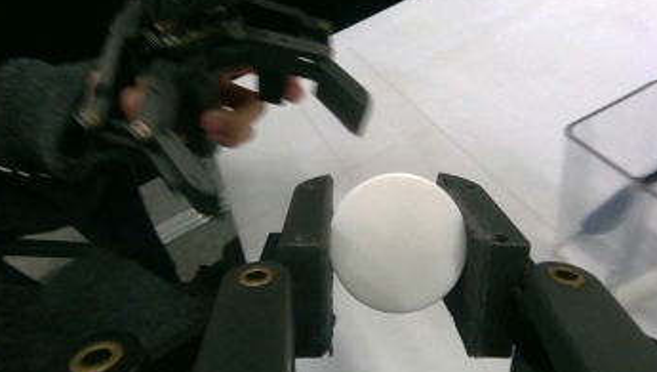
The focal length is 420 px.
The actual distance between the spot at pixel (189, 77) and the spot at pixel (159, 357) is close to 189 millimeters.
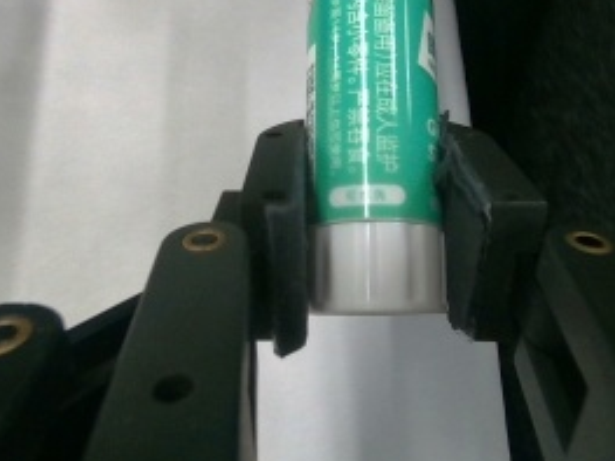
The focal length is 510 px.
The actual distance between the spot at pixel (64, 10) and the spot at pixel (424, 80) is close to 176 millimeters.
